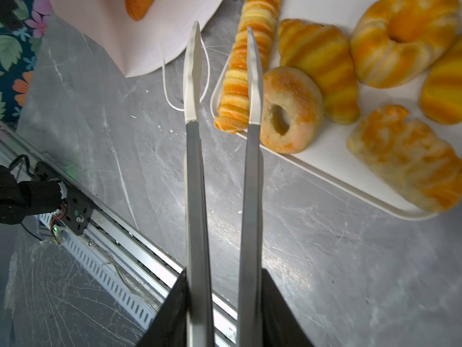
In the photo, the tray at pixel <327, 159> is found to the right of the gripper.
Relative to the gripper, the croissant at pixel <313, 46> is on the right.
The left/right displacement of the doughnut at pixel <292, 93> relative to the tool tip is 0.08 meters to the right.
The up/down move of the end effector in its own frame that lines it up with the croissant at pixel <313, 46> is 0.10 meters up.
